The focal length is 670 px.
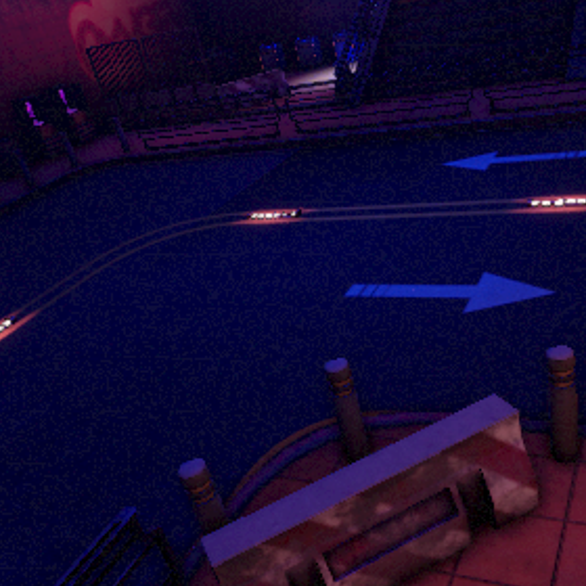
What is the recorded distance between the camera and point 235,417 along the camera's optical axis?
7.65 meters

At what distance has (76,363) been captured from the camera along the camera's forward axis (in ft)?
32.5

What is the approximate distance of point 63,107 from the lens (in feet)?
81.0

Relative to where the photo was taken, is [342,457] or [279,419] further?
[279,419]

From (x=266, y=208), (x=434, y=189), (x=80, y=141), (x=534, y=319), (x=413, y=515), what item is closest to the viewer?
(x=413, y=515)

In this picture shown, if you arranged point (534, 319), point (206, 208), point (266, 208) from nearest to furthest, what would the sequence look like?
point (534, 319) → point (266, 208) → point (206, 208)

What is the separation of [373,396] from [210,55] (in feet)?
84.4

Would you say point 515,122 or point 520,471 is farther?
point 515,122

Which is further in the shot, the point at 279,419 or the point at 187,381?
the point at 187,381

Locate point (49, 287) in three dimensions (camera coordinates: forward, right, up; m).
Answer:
(13.07, -4.52, 0.03)

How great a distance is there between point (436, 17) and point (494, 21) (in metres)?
2.06

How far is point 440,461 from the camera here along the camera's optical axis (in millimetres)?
4723

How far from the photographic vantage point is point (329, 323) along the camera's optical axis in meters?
9.12

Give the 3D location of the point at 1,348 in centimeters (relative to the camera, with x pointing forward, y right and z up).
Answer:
(1104, -460, -94)

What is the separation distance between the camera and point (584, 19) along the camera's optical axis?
1811 cm

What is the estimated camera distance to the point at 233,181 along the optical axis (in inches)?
664

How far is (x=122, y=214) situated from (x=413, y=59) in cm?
1026

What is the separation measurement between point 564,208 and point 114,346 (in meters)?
7.38

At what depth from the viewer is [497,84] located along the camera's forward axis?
1879 centimetres

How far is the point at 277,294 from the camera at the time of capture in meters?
10.4

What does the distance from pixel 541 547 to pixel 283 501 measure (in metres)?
1.97

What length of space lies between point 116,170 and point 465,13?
11637 mm

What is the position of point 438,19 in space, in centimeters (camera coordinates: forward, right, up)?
(2107, 456, 829)
